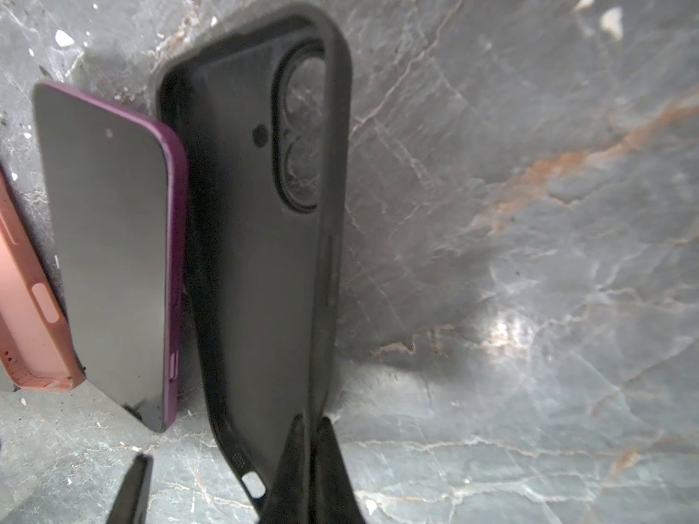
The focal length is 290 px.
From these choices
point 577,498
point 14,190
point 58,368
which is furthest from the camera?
point 58,368

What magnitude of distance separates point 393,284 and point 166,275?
8.3cm

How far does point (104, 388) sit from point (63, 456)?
127 mm

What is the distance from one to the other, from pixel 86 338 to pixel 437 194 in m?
0.179

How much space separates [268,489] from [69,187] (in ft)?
0.507

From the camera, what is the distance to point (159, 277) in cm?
10.2

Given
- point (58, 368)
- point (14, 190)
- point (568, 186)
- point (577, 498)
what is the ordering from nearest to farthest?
point (568, 186) < point (577, 498) < point (14, 190) < point (58, 368)

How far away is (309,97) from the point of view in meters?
0.092

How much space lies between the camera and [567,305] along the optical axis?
3.74 inches

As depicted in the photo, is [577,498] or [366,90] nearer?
[366,90]

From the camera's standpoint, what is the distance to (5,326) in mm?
169

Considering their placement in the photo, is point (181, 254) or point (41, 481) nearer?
point (181, 254)

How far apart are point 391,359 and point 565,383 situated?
0.053 m

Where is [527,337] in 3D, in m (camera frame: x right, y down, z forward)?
(0.055, 0.022, 0.100)

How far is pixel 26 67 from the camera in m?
0.111

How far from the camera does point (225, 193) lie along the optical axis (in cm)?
10.5

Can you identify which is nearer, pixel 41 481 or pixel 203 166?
pixel 203 166

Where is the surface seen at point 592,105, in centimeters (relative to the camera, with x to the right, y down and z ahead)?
(5.8, -3.6, 8.1)

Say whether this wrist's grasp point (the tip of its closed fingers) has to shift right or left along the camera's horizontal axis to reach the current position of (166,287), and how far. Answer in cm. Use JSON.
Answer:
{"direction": "left", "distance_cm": 5.6}

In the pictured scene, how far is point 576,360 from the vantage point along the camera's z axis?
9.9 cm

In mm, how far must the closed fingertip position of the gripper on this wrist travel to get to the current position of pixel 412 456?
54

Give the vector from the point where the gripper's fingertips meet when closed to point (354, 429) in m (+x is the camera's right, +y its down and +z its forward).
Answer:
(0.015, 0.016, 0.033)

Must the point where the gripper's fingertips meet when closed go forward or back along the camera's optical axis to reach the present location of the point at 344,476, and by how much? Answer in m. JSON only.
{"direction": "back", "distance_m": 0.025}

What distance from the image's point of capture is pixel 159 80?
0.097 m

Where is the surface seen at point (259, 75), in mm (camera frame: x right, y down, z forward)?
(-29, -55, 89)

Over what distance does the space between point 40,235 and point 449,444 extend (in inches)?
8.70

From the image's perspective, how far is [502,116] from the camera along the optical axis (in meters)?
0.085
